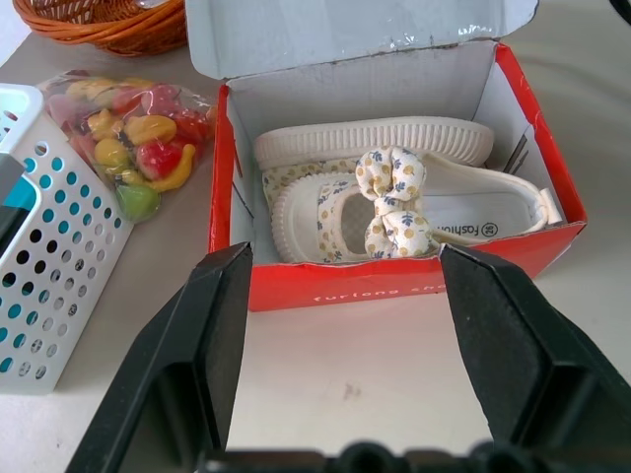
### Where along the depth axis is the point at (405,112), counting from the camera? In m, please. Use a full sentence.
From the viewpoint of this photo, the point at (405,112) is 0.300m away.

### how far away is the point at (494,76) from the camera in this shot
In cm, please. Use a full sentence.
In camera coordinates, the point at (494,76) has a depth of 27.1cm.

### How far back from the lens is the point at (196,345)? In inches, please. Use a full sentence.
Relative to the camera, the point at (196,345) sits at a depth of 2.5in.

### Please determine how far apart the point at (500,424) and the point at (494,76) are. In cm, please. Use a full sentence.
From the point at (500,424) to the point at (494,76) it is 26.4cm.

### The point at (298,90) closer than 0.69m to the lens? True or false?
true

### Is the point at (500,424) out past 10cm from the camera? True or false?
false

